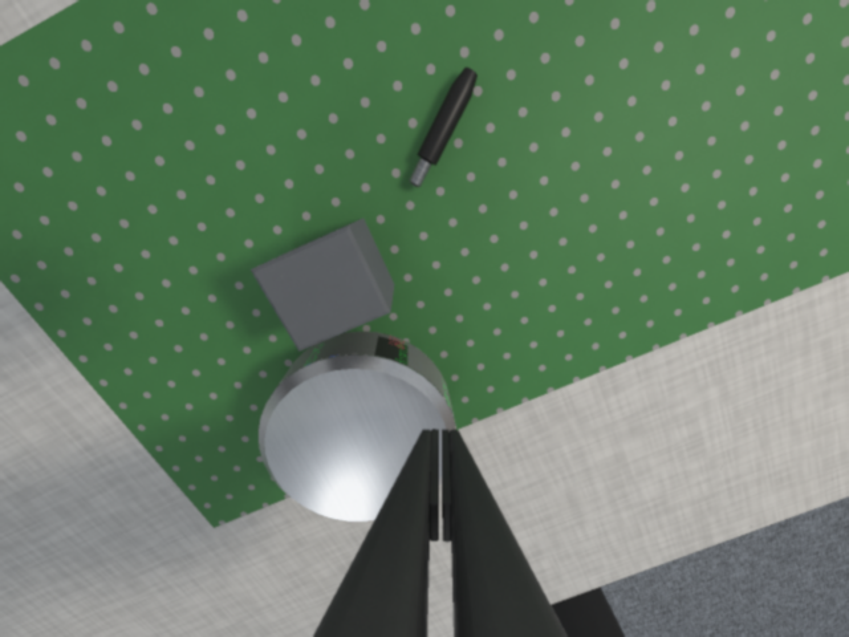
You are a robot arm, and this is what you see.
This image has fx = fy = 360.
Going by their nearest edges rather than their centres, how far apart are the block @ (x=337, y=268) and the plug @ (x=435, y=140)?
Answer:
approx. 24 mm
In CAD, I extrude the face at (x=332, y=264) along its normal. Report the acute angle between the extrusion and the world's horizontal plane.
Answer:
approx. 90°
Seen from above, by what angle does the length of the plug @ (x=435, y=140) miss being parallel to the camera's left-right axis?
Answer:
approx. 61°
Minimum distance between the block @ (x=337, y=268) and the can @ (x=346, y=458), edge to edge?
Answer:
approx. 10 mm
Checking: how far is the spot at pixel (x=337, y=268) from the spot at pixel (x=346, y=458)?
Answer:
approx. 84 mm
